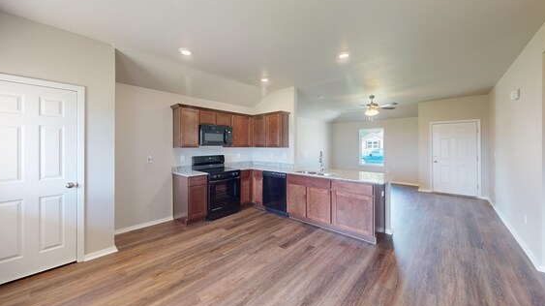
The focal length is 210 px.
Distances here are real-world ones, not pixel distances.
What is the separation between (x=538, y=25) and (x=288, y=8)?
2671 mm

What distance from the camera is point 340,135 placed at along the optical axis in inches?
364

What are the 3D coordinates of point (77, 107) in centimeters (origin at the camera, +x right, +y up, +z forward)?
(-233, 54, 242)

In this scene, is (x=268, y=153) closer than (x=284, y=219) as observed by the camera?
No

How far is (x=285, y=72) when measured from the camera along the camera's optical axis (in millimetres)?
3633

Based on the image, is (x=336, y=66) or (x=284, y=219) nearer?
(x=336, y=66)

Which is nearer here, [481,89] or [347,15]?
[347,15]

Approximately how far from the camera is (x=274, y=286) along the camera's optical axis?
2.23 meters

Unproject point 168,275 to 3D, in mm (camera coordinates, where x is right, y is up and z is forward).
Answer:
(-1150, -1341, 2357)

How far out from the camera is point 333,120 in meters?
8.98

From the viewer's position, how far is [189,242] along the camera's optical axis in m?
3.12

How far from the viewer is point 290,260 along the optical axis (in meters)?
2.71

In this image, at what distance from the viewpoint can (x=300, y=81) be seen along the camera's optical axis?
418cm

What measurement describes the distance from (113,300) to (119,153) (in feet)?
7.32

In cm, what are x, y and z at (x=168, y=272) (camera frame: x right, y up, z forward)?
(-118, -134, 241)

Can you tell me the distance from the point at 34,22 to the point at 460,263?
5.50 metres

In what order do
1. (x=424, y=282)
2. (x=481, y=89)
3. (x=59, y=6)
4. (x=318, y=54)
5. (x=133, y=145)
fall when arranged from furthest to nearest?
(x=481, y=89) → (x=133, y=145) → (x=318, y=54) → (x=424, y=282) → (x=59, y=6)

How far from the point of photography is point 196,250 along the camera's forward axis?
9.53 ft

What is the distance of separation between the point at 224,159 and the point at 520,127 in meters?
4.93

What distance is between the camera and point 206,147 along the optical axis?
182 inches

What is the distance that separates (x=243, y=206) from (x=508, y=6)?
4.70m

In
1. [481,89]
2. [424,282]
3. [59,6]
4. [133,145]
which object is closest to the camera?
[59,6]

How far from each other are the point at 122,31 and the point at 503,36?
4.38 meters
